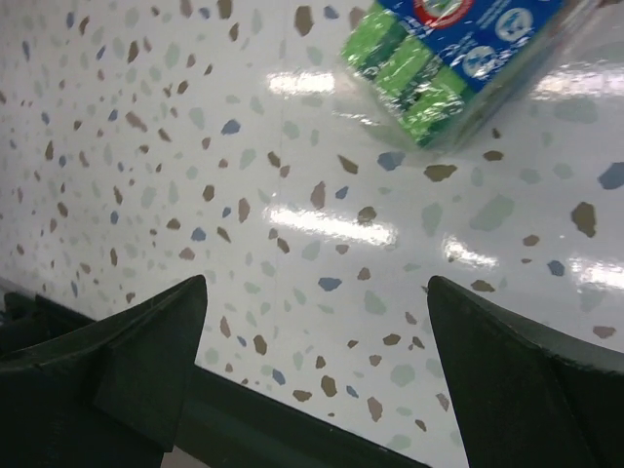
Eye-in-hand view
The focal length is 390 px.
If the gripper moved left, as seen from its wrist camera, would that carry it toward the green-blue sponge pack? no
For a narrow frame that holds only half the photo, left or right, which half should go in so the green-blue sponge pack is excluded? left
